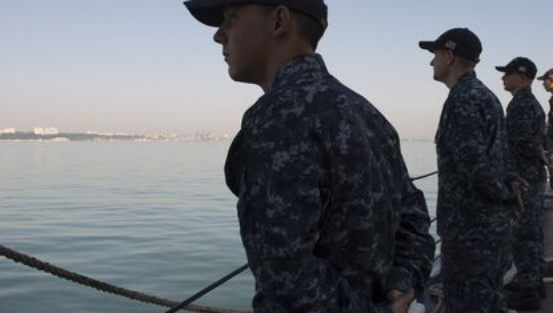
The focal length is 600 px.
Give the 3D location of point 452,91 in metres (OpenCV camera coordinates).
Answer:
(0.97, -0.36, 3.28)

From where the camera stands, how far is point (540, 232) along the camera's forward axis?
475 cm

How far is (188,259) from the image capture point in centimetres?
1557

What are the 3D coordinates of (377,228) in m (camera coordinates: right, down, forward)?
(0.26, 0.19, 1.55)

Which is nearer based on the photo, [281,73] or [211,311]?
[281,73]

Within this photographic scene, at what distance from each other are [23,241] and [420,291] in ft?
59.6

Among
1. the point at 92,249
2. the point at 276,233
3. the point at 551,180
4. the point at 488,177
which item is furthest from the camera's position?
the point at 92,249

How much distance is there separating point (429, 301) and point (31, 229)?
59.1 feet

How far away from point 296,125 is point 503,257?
7.65 feet

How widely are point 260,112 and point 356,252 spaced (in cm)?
44

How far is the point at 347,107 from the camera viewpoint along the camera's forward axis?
1501mm

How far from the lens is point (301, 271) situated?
4.38ft

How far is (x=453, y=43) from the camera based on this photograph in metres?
3.41

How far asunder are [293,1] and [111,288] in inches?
60.1

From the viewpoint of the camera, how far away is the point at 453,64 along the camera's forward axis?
3.43 metres

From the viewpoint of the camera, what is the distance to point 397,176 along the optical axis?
5.61ft

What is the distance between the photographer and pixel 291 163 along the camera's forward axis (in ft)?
4.44

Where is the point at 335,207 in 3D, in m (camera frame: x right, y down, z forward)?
(0.14, 0.12, 1.48)

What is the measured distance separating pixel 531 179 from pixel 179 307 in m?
3.37

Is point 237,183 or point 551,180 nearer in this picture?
point 237,183

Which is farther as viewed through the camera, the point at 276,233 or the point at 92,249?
the point at 92,249

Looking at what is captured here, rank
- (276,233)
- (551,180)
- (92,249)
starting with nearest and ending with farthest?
(276,233)
(551,180)
(92,249)

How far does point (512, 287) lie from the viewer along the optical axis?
4.87 m
